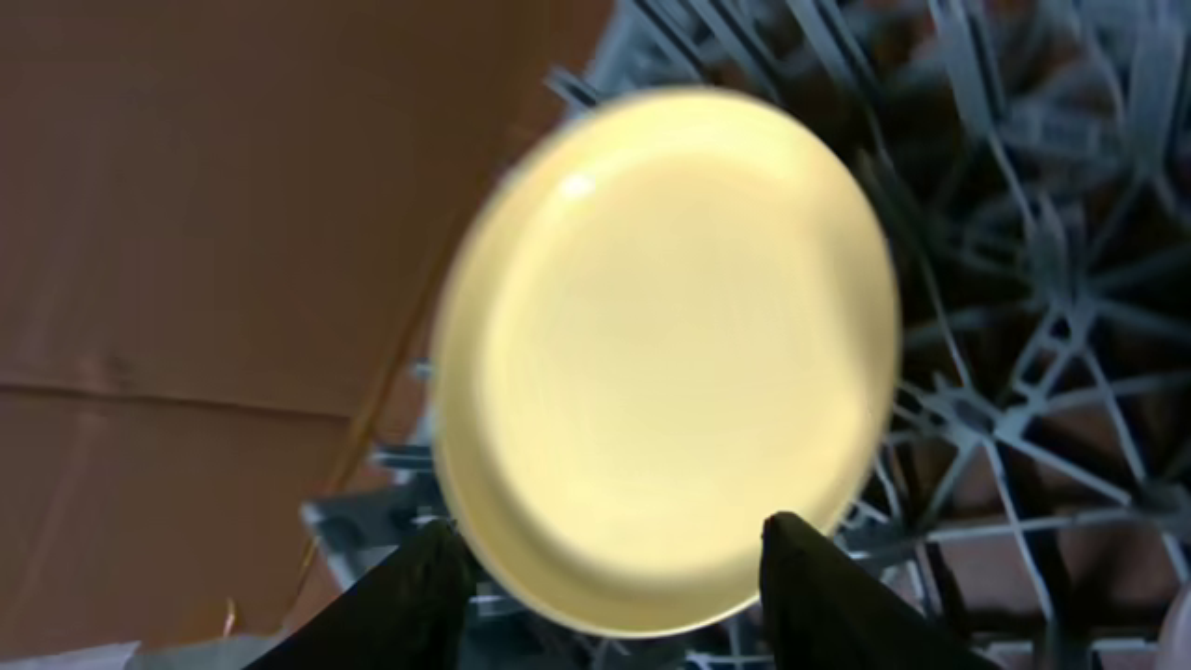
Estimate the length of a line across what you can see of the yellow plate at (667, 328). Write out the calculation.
Actual size ≈ 19.2 cm
Edge pixels: (665, 92), (665, 631)
Size in pixels = 631 − 92 = 539 px
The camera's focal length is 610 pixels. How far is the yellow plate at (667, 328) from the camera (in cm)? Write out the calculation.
Depth = focal length × actual size / size in pixels = 610 × 19.2 / 539 = 21.7 cm
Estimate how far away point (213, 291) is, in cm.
38.2
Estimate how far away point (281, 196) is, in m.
0.385
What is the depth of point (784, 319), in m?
0.214
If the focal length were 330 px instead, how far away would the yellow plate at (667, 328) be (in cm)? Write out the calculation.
Depth = focal length × actual size / size in pixels = 330 × 19.2 / 539 = 11.8 cm
